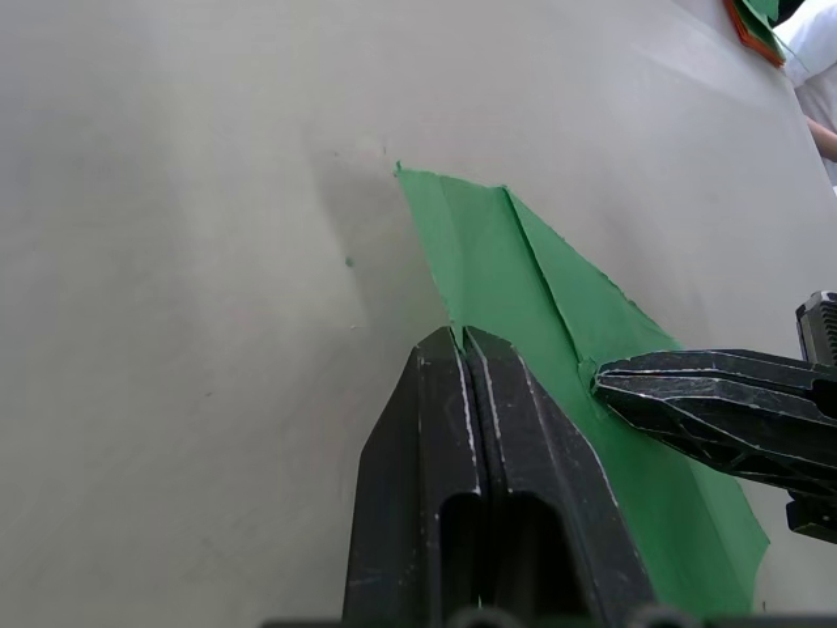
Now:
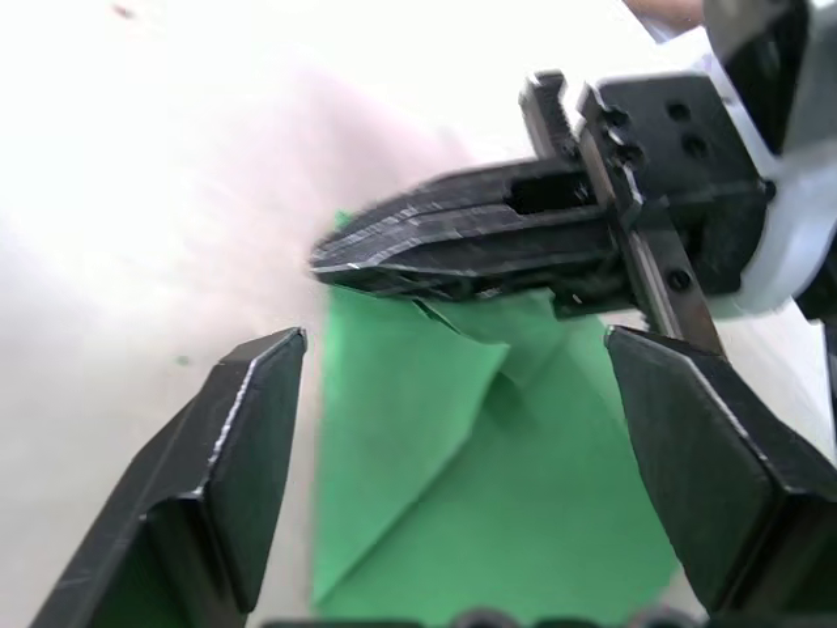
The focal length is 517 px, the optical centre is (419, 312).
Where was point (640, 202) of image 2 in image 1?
out of view
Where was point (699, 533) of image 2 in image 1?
on the gripper
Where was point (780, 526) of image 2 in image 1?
on the gripper
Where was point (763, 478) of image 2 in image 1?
on the gripper
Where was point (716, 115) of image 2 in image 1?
out of view
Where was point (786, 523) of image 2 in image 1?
on the gripper
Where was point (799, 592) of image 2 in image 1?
on the gripper
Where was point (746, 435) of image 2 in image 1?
on the gripper
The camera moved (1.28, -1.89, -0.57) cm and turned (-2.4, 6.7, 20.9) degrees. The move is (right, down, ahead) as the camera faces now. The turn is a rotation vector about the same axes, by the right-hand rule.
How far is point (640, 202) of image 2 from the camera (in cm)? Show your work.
Match in image 1: out of view, so can't triangulate
Estimated depth ≈ 11.2 cm
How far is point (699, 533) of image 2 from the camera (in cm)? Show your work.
Match in image 1: it moves with the camera, so can't triangulate
Estimated depth ≈ 7.0 cm
